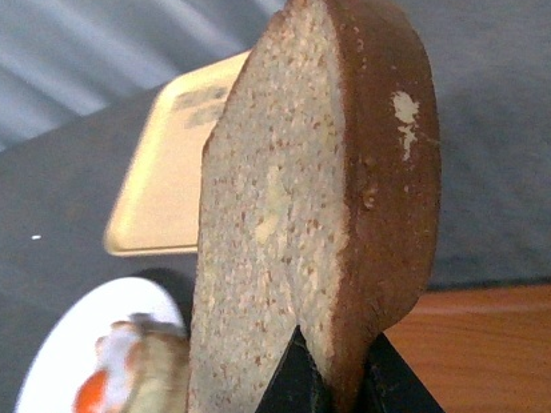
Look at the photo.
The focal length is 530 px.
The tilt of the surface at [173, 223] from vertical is 88 degrees.
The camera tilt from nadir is 49 degrees.
